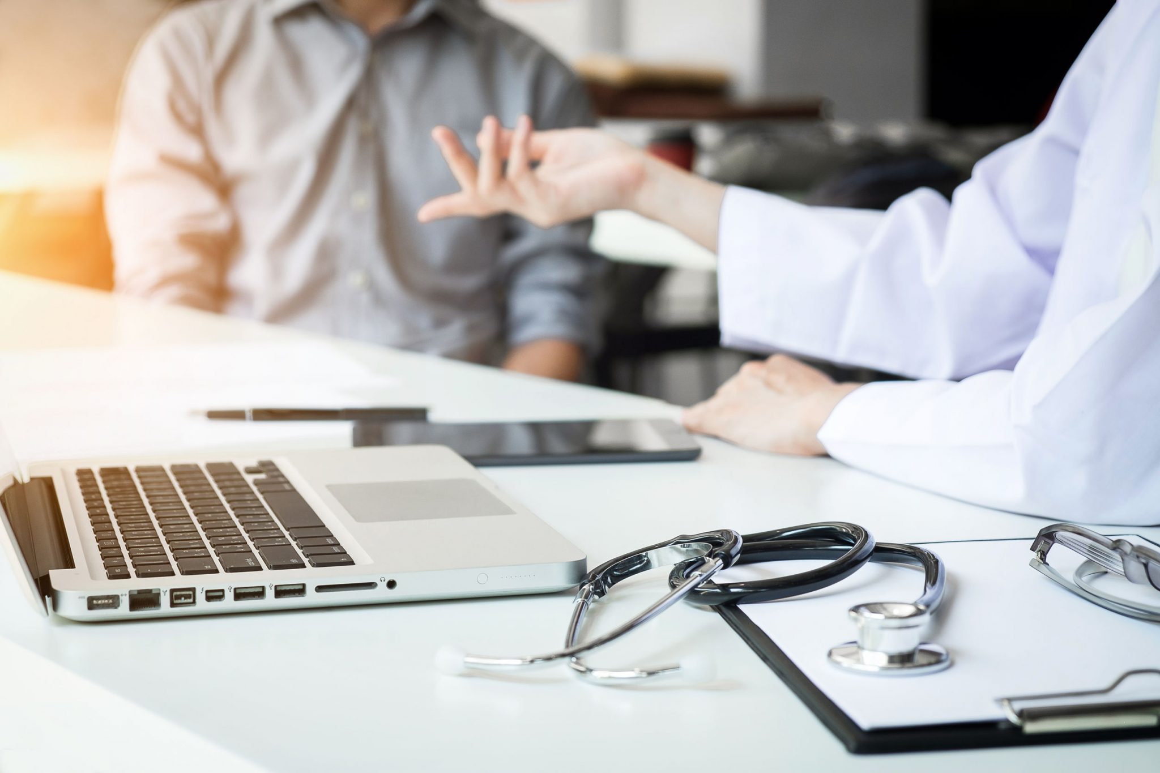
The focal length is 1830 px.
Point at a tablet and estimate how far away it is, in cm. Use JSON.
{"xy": [544, 441], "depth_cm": 102.7}
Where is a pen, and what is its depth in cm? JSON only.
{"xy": [319, 414], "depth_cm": 111.5}
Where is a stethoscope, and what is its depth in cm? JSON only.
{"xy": [729, 550], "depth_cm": 73.4}
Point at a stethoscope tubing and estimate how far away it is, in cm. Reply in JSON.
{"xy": [836, 553], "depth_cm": 77.9}
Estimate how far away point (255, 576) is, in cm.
74.0
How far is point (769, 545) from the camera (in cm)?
77.7
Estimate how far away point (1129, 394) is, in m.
0.850
